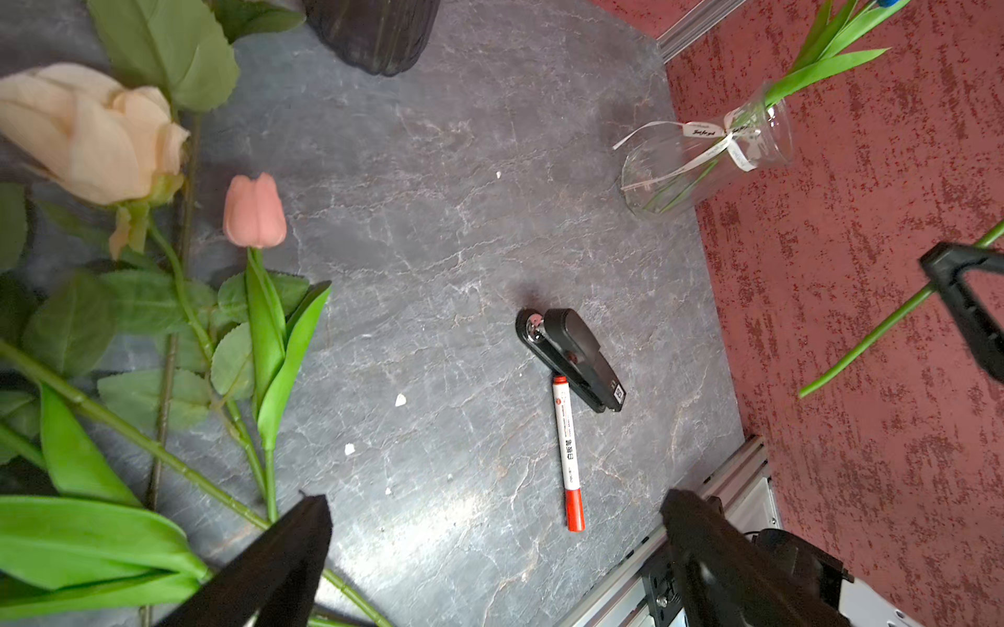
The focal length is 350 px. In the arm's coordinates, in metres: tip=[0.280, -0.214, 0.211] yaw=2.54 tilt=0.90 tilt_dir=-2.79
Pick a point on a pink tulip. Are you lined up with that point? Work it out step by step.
Pink tulip: pixel (252, 210)
Spot straight below the gripper: (335, 440)
Gap right in the image ≈ -0.068 m
Gap up in the image ≈ 0.134 m
Image right, in the arm's axes = (cos(yaw), sin(yaw)) = (cos(2.54), sin(2.54)) = (-0.824, 0.566)
Image up, in the arm's axes = (-sin(yaw), cos(yaw)) = (-0.566, -0.824)
Move = gap right × image right + gap up × image up = -0.068 × (-0.824, 0.566) + 0.134 × (-0.566, -0.824) = (-0.020, -0.149) m
Target = tip + move = (0.280, -0.214) + (-0.020, -0.149) = (0.260, -0.363) m
Distance to move = √((-0.020)² + (-0.149)²) = 0.150 m
Lined up (within 0.02 m)? 0.150 ≥ 0.02, so no
